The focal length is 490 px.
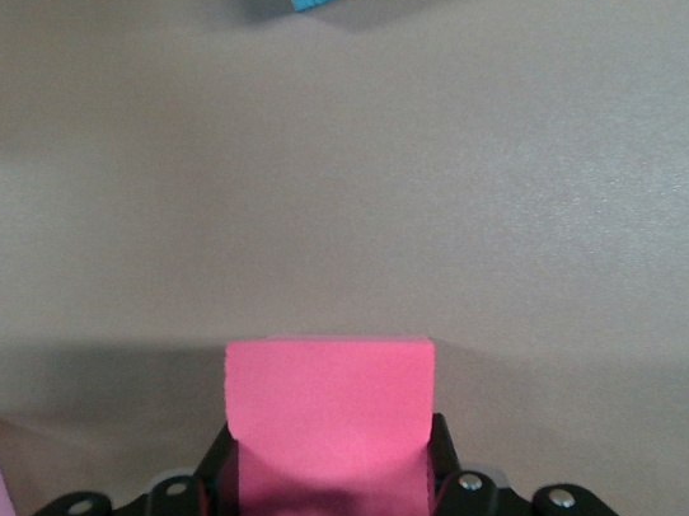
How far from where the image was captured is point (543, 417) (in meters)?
0.191

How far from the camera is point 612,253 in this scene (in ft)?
0.624

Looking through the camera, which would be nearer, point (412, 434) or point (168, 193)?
point (412, 434)

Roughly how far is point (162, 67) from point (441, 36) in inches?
4.74

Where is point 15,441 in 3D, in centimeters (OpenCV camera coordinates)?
(-14.0, 7.9, 21.6)

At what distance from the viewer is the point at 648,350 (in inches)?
7.36

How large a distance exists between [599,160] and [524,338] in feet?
0.255

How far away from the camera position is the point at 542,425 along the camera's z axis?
0.625ft

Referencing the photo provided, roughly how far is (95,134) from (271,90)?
0.079 metres

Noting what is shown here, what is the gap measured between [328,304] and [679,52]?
0.175 m

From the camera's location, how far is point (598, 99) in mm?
193

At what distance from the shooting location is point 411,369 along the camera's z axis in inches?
5.20

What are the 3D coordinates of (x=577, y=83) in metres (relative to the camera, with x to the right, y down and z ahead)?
(0.095, -0.071, 0.195)

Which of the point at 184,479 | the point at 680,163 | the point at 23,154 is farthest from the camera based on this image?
the point at 23,154

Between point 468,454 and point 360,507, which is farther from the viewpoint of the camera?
point 468,454

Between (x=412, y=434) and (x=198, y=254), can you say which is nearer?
(x=412, y=434)

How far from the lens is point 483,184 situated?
7.77 inches

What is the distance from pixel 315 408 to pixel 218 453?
1.13 inches

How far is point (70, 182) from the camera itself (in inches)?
8.60

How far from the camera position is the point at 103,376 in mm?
213

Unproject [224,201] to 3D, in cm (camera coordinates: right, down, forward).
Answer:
(-5.0, -2.4, 21.0)

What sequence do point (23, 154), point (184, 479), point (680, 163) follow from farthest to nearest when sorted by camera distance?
1. point (23, 154)
2. point (680, 163)
3. point (184, 479)

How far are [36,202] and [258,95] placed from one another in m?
0.108
